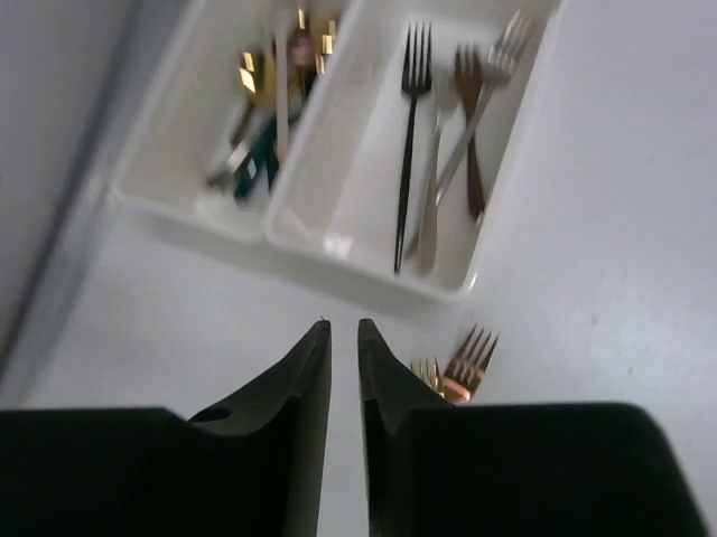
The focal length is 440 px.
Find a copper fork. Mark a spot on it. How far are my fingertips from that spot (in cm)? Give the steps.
Where the fingertips would meet: pixel (345, 329), depth ≈ 14.9 cm
Copper fork: pixel (466, 368), depth ≈ 33.4 cm
Ahead = object depth - fingertip depth = 33.4 - 14.9 = 18.5 cm
Right of the fingertips ≈ 8.5 cm
Down from the fingertips ≈ 5.4 cm
Distance = √(ahead² + right² + down²) = √(18.5² + 8.5² + 5.4²) = 21.1 cm
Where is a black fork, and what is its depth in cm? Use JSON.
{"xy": [417, 81], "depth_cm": 38.1}
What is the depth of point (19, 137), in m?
0.479
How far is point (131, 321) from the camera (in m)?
0.415
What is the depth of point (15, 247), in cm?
50.3
